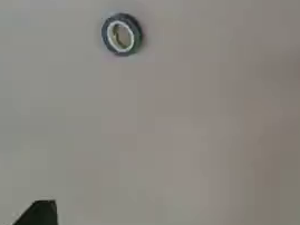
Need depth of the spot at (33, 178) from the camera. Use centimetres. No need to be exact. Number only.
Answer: 69
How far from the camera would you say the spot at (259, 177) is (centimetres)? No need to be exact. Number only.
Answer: 63
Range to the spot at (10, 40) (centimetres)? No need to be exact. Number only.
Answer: 61
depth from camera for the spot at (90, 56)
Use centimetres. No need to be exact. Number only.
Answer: 60
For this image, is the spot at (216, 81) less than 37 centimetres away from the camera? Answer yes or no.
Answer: No
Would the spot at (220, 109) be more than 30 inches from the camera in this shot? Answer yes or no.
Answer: No
